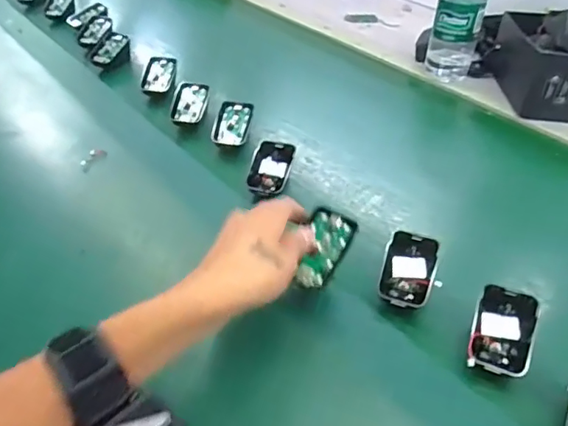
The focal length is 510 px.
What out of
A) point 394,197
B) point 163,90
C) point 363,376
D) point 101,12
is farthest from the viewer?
point 101,12

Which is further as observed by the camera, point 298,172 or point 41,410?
point 298,172

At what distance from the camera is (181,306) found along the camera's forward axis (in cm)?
31.9

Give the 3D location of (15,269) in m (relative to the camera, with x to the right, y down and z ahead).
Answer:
(-0.269, 0.056, 0.501)

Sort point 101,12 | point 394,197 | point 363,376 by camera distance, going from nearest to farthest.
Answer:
point 363,376 < point 394,197 < point 101,12

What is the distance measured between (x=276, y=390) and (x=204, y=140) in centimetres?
37.1

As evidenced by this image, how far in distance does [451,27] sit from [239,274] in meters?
0.573

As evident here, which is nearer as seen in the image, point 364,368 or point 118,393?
point 118,393

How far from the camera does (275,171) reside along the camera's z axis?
568 mm

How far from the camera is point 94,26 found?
2.839 ft

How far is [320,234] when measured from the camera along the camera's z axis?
442 millimetres

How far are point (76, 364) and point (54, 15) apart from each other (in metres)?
0.869

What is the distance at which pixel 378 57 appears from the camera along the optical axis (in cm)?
85.8

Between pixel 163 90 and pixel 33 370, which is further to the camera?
pixel 163 90

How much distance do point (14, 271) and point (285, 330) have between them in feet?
0.928

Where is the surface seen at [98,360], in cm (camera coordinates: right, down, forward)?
(-10.7, 8.5, 29.0)

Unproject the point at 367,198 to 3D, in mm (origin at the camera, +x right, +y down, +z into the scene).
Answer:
(94, -16, 577)

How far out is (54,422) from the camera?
0.288 m

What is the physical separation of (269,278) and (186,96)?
1.296ft

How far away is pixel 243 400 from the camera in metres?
0.406

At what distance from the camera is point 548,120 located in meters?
0.698

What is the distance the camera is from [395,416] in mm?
401
